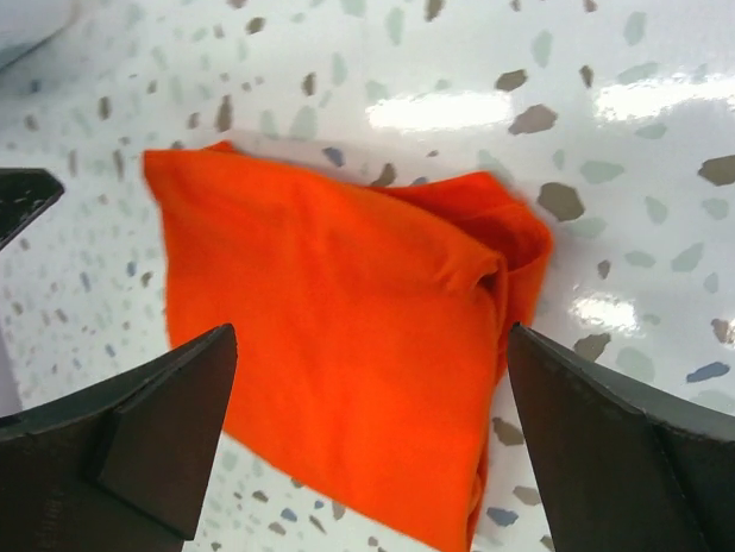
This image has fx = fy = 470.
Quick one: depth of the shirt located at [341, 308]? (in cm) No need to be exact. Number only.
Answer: 25
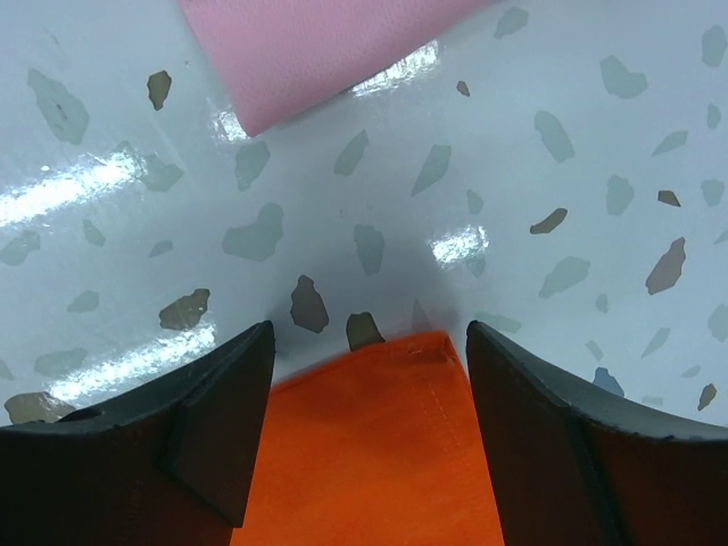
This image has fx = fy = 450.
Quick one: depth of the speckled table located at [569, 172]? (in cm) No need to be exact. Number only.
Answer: 15
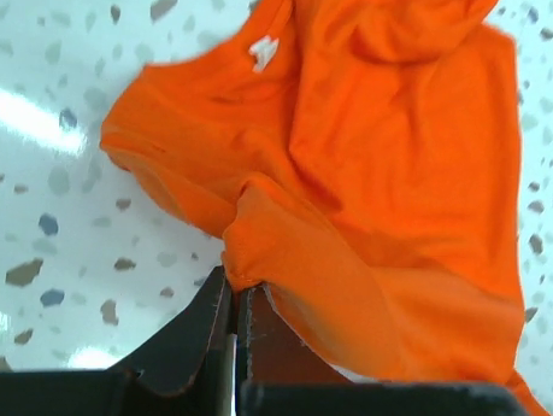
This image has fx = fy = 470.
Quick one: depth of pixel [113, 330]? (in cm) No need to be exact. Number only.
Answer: 34
